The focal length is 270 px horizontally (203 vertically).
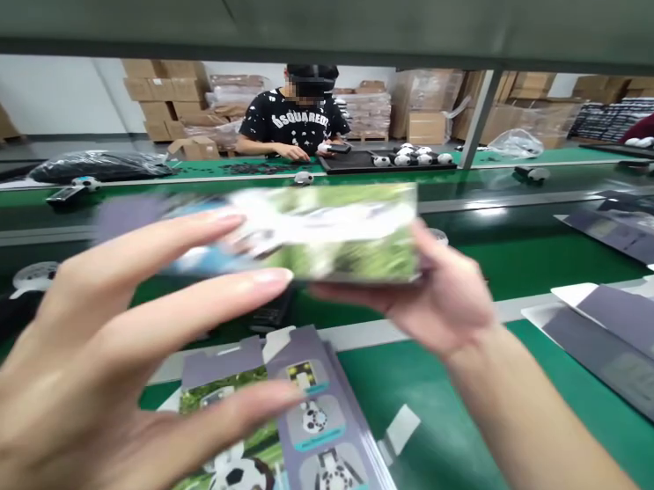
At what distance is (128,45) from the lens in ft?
3.093

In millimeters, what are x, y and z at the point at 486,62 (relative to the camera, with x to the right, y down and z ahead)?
(555, -840, 820)

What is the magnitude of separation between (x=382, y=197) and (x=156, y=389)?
12.85 inches

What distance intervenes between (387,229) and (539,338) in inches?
14.46

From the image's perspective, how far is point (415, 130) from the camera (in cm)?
509.8

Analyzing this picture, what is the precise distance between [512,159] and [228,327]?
156.0cm

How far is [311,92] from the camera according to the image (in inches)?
42.24

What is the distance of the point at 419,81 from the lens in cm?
468.0

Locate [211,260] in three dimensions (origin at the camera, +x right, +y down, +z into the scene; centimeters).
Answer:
(-7.9, 1.3, 19.8)

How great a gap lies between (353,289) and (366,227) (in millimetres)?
73

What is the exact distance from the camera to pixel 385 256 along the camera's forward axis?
0.152 m

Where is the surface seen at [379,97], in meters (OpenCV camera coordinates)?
(0.976, -3.695, 4.708)

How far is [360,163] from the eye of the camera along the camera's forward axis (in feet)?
3.828

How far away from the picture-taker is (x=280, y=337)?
13.37 inches

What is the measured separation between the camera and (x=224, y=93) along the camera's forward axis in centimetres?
522.3

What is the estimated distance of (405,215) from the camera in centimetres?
16.1
